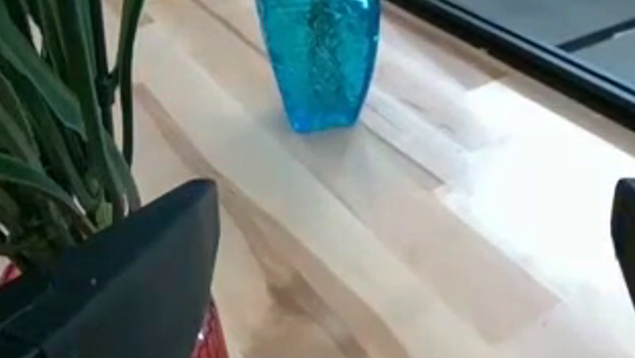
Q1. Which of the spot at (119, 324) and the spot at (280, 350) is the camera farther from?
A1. The spot at (280, 350).

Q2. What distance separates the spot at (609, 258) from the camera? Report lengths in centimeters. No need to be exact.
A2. About 31 cm.

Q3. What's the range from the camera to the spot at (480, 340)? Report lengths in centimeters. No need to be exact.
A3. About 28 cm.

